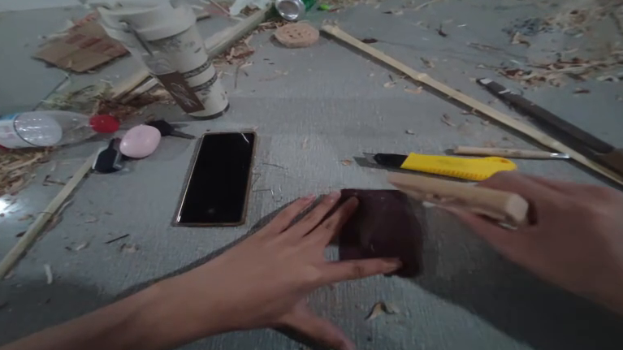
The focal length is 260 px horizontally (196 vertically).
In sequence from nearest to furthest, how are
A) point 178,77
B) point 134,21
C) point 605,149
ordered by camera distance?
point 134,21 < point 178,77 < point 605,149

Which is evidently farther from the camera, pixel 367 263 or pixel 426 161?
pixel 426 161

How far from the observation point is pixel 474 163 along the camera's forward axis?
0.973 feet

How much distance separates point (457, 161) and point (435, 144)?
49 mm

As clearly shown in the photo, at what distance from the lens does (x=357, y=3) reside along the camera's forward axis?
0.55 metres

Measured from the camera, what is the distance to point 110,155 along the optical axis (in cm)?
32.7

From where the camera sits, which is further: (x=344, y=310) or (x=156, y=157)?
(x=156, y=157)

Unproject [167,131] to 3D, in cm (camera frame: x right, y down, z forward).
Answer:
(-21.2, -8.5, 36.3)

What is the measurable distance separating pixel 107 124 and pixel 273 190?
263 mm

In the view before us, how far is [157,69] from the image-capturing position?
25.3cm

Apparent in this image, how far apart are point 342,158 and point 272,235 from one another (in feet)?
0.50

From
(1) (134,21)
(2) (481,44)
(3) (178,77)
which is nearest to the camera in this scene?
(1) (134,21)

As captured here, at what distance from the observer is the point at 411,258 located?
0.853 ft

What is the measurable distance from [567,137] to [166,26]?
0.48 meters

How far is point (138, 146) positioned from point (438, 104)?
425mm

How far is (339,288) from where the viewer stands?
250mm

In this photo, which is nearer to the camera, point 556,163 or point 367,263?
point 367,263

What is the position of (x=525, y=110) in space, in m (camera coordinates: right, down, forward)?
(0.295, -0.119, 0.362)

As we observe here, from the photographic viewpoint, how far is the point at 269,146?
342mm

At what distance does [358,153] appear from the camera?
1.087 ft

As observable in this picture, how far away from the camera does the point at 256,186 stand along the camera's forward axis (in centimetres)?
31.1

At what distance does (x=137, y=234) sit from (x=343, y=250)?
0.746ft

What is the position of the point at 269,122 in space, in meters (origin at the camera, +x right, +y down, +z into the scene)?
(-0.062, -0.103, 0.366)
